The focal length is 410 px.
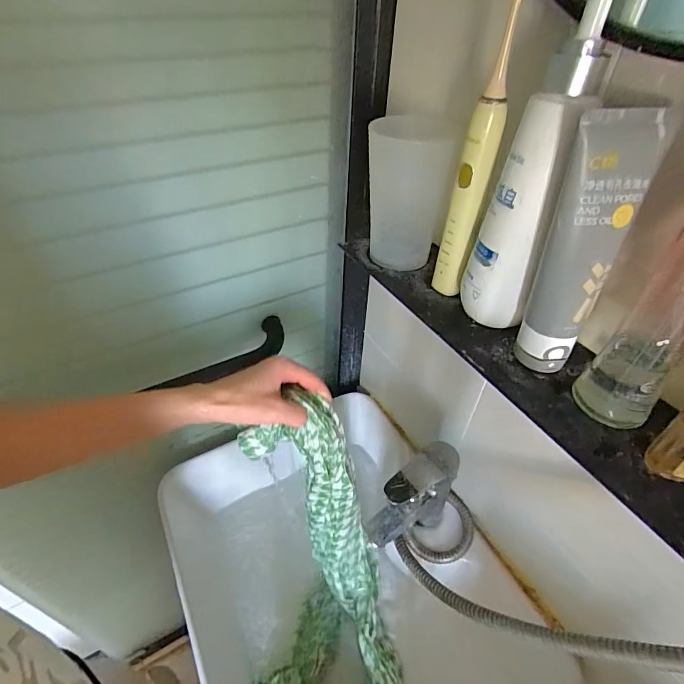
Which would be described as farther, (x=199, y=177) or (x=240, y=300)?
(x=240, y=300)

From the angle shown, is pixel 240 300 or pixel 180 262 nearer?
pixel 180 262

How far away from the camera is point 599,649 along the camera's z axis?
291mm

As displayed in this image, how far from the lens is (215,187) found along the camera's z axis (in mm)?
393

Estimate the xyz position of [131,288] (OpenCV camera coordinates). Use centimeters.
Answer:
(-21.8, -5.6, 41.4)

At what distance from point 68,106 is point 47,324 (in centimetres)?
19.8

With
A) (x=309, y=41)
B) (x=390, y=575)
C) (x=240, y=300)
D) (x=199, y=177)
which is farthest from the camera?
(x=390, y=575)

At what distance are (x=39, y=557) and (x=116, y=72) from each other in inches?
27.77

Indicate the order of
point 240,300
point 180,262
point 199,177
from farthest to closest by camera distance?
point 240,300 > point 180,262 > point 199,177

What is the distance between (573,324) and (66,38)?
38.6 centimetres

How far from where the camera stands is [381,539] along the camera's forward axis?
45.3cm

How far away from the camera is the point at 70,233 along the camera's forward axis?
351 millimetres

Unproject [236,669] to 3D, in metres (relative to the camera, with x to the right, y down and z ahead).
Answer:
(-0.125, 0.381, 0.488)

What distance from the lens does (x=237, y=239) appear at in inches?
17.39

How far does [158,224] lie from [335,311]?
27.8 centimetres

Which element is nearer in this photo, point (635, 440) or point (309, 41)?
point (635, 440)

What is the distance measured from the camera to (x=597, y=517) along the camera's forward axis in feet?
1.243

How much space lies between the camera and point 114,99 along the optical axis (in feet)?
0.986

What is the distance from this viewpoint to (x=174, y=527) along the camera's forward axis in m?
0.592

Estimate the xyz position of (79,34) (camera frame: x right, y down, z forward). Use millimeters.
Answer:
(-176, -206, 261)

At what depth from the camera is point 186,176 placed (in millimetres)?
373

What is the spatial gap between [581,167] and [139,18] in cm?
29.9

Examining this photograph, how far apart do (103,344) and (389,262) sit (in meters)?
0.312
